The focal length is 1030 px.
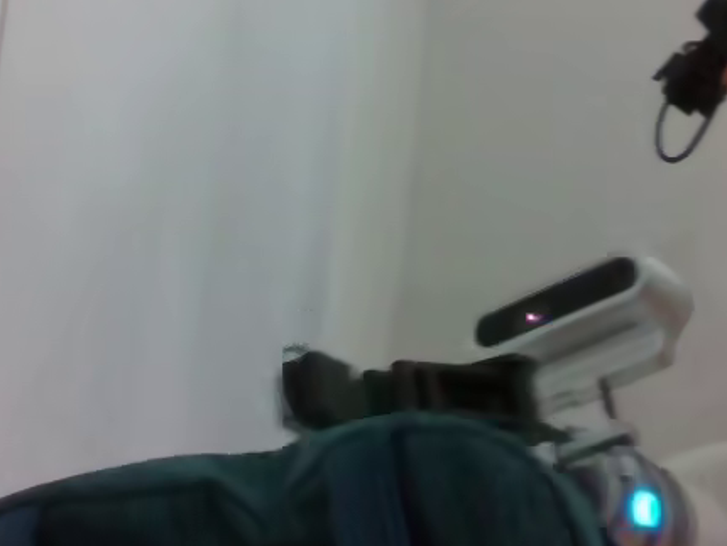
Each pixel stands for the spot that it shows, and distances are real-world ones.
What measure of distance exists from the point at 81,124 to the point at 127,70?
2.84 inches

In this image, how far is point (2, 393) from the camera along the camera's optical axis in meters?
0.665

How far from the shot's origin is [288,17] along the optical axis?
1.042 meters

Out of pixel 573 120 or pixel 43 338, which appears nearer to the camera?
pixel 43 338

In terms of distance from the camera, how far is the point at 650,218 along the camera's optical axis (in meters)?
1.418

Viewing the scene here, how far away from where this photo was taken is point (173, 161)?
2.767 feet

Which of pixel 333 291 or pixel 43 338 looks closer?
pixel 43 338

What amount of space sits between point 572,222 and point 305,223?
18.42 inches

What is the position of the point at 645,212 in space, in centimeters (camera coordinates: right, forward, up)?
(38.2, 142.0, 8.3)

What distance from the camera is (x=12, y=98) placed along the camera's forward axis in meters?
0.644

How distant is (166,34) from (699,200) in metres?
0.850

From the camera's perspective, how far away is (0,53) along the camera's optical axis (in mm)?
630

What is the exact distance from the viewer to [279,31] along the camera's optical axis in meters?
1.026

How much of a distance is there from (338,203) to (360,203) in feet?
0.282

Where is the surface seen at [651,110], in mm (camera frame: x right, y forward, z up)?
(395, 1428, 224)

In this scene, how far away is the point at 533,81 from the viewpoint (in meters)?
1.463

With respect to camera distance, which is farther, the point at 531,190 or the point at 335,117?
the point at 531,190

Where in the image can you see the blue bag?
(269, 543)
